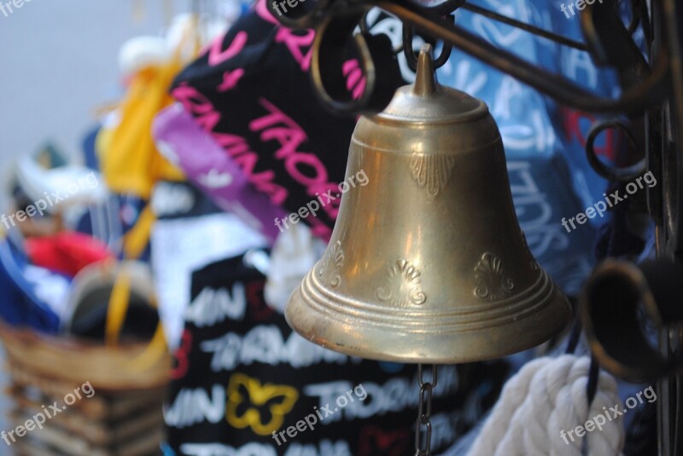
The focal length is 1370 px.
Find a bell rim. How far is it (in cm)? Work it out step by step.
Location: (423, 339)
Endpoints: (293, 329), (567, 324)
Apparent size = √((567 - 293)² + (329 - 324)²) = 274 px
Physical size ≈ 14.2 cm
Depth = focal length · physical size / apparent size = 1370 · 14.2 / 274 = 71.0 cm
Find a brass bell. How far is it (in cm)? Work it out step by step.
Location: (429, 242)
Endpoints: (426, 362), (429, 48)
Apparent size = √((429 - 426)² + (362 - 48)²) = 314 px
Physical size ≈ 16.8 cm
Depth = focal length · physical size / apparent size = 1370 · 16.8 / 314 = 73.3 cm
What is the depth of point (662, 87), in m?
0.526
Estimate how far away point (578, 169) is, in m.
1.082
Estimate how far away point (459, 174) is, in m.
0.728
